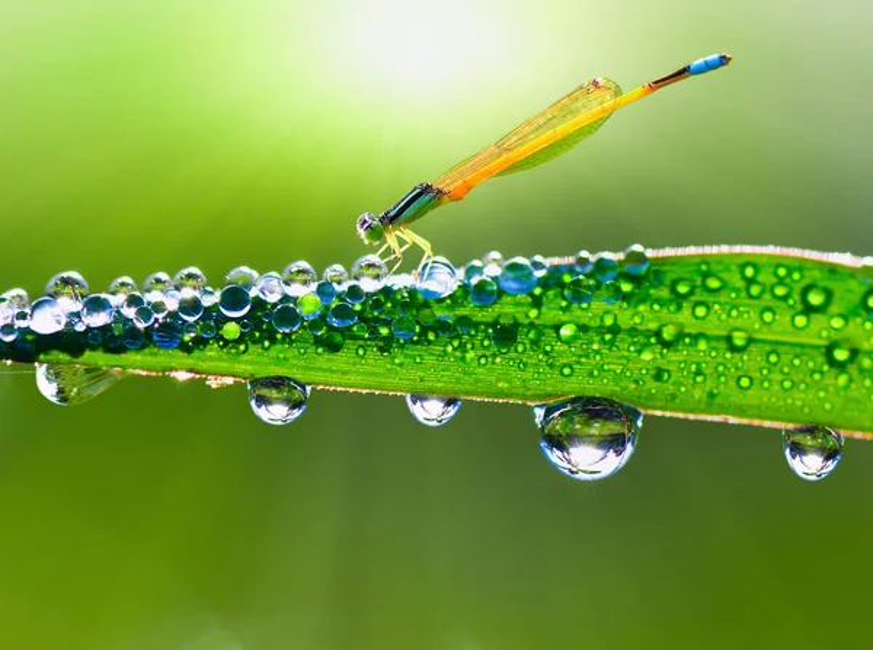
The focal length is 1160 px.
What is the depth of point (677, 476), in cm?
7.0
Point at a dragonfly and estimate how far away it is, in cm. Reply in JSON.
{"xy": [517, 153], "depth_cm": 7.0}
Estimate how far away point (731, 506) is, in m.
0.07
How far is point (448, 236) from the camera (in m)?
0.07
